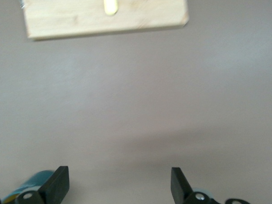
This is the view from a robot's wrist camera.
How much do I need to move up or down, in my own frame, to center the gripper on the cup seen at (34,177)? Down: 111mm
In which direction and by how much should the end effector translate sideways to align with the cup seen at (34,177)? Left: 196mm
Depth reading at the cup seen at (34,177)? 365mm
